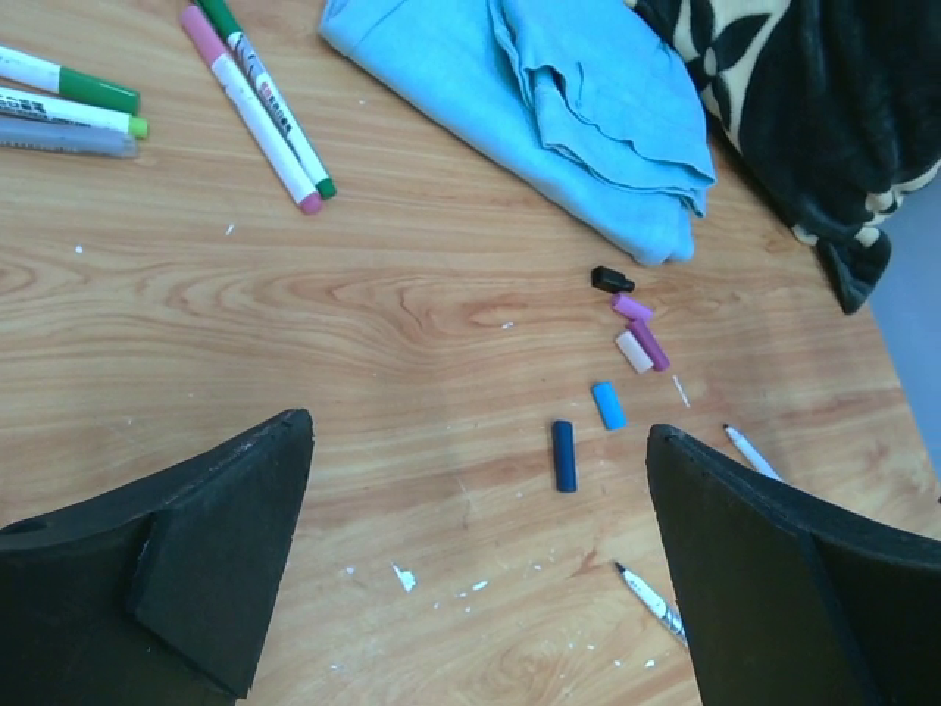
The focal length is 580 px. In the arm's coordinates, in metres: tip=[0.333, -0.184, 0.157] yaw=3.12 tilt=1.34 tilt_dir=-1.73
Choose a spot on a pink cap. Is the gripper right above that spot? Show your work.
Pink cap: at (622, 302)
Going straight down, the gripper lands at: (316, 508)
Error right in the image ≈ 0.191 m
Error up in the image ≈ 0.164 m
Image right, in the arm's axes = (cos(yaw), sin(yaw)) = (cos(3.12), sin(3.12)) = (-1.000, 0.022)
Image up, in the arm's axes = (-sin(yaw), cos(yaw)) = (-0.022, -1.000)
Move = error right * image right + error up * image up = 0.191 * (-1.000, 0.022) + 0.164 * (-0.022, -1.000) = (-0.195, -0.160) m
New position = tip + move = (0.333, -0.184) + (-0.195, -0.160) = (0.138, -0.344) m
Distance to move = sqrt((-0.195)^2 + (-0.160)^2) = 0.252 m
Lined up (within 0.02 m)? 0.252 >= 0.02, so no
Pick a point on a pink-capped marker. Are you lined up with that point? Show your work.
Pink-capped marker: at (208, 43)
Going straight down, the gripper lands at: (316, 508)
Error right in the image ≈ -0.098 m
Error up in the image ≈ 0.226 m
Image right, in the arm's axes = (cos(yaw), sin(yaw)) = (cos(3.12), sin(3.12)) = (-1.000, 0.022)
Image up, in the arm's axes = (-sin(yaw), cos(yaw)) = (-0.022, -1.000)
Move = error right * image right + error up * image up = -0.098 * (-1.000, 0.022) + 0.226 * (-0.022, -1.000) = (0.093, -0.228) m
New position = tip + move = (0.333, -0.184) + (0.093, -0.228) = (0.426, -0.412) m
Distance to move = sqrt(0.093^2 + (-0.228)^2) = 0.246 m
Lined up (within 0.02 m)? 0.246 >= 0.02, so no
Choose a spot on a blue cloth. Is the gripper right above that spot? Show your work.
Blue cloth: at (566, 91)
Going straight down, the gripper lands at: (316, 508)
Error right in the image ≈ 0.118 m
Error up in the image ≈ 0.292 m
Image right, in the arm's axes = (cos(yaw), sin(yaw)) = (cos(3.12), sin(3.12)) = (-1.000, 0.022)
Image up, in the arm's axes = (-sin(yaw), cos(yaw)) = (-0.022, -1.000)
Move = error right * image right + error up * image up = 0.118 * (-1.000, 0.022) + 0.292 * (-0.022, -1.000) = (-0.124, -0.289) m
New position = tip + move = (0.333, -0.184) + (-0.124, -0.289) = (0.209, -0.473) m
Distance to move = sqrt((-0.124)^2 + (-0.289)^2) = 0.314 m
Lined up (within 0.02 m)? 0.314 >= 0.02, so no
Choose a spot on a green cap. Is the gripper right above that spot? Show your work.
Green cap: at (80, 87)
Going straight down, the gripper lands at: (316, 508)
Error right in the image ≈ -0.140 m
Error up in the image ≈ 0.168 m
Image right, in the arm's axes = (cos(yaw), sin(yaw)) = (cos(3.12), sin(3.12)) = (-1.000, 0.022)
Image up, in the arm's axes = (-sin(yaw), cos(yaw)) = (-0.022, -1.000)
Move = error right * image right + error up * image up = -0.140 * (-1.000, 0.022) + 0.168 * (-0.022, -1.000) = (0.136, -0.171) m
New position = tip + move = (0.333, -0.184) + (0.136, -0.171) = (0.469, -0.355) m
Distance to move = sqrt(0.136^2 + (-0.171)^2) = 0.218 m
Lined up (within 0.02 m)? 0.218 >= 0.02, so no
